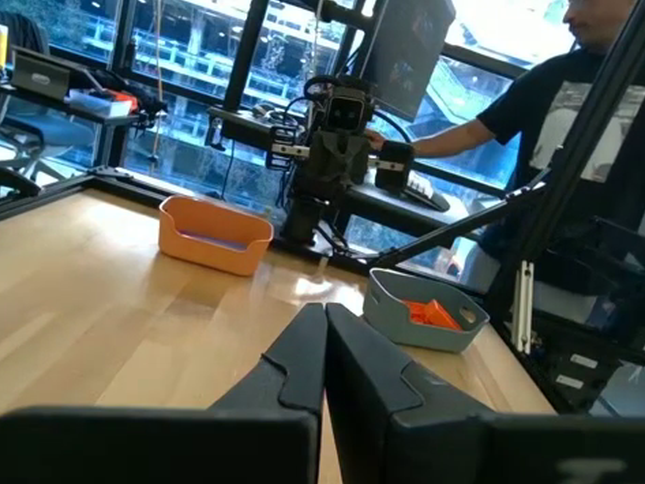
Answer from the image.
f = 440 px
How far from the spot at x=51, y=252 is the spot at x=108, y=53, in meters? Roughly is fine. That's roughly 3.37 meters.
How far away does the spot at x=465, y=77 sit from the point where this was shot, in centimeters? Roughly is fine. It's 345 centimeters away.
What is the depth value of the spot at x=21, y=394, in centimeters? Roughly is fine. About 29 centimeters.
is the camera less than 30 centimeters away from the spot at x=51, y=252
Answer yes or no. No
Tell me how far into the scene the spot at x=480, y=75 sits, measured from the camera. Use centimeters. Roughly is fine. Approximately 345 centimeters.
